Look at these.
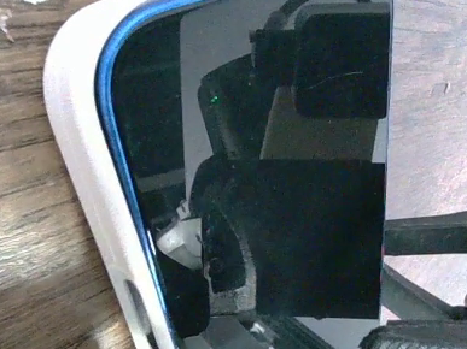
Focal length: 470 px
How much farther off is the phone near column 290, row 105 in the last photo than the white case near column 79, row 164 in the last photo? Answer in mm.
22 millimetres

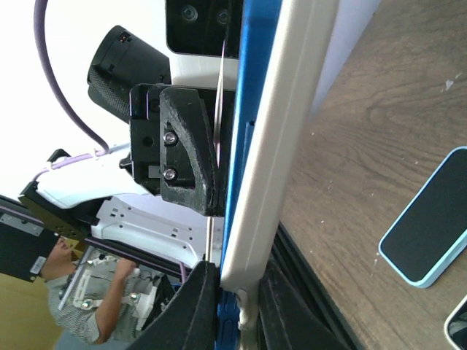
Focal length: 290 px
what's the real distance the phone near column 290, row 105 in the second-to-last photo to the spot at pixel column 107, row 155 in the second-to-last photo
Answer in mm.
39 millimetres

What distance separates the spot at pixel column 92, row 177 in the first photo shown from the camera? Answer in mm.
73 millimetres

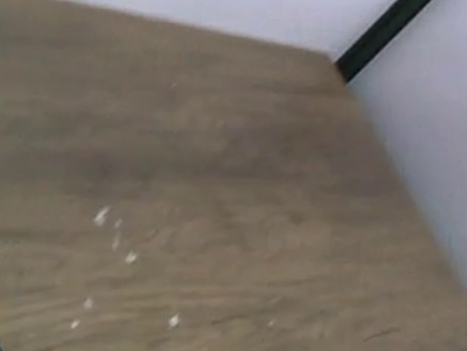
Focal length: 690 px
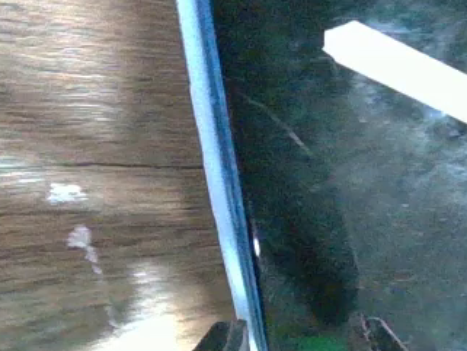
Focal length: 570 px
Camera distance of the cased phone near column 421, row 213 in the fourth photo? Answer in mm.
95 millimetres

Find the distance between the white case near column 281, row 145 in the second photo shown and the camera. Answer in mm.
63 millimetres

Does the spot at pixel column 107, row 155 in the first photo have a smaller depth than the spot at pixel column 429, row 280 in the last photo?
Yes

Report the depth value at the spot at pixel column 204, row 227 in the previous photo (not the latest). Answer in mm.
697 millimetres

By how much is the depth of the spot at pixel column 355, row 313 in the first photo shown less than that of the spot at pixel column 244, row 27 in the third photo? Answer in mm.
838 millimetres

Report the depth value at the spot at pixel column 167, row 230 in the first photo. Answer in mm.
83 millimetres

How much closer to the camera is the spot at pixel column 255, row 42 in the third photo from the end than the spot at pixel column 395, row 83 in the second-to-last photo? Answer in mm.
989 millimetres

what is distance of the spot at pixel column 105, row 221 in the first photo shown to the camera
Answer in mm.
77 millimetres

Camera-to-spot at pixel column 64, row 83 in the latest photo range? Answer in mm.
83 millimetres

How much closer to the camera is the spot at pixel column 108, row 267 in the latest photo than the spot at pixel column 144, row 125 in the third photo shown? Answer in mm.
639 millimetres

